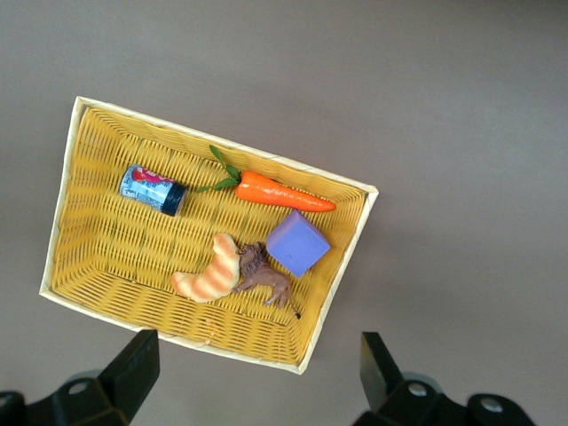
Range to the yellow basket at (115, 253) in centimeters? 51.8
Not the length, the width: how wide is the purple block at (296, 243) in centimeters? 7.3
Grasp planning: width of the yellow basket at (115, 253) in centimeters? 38.0
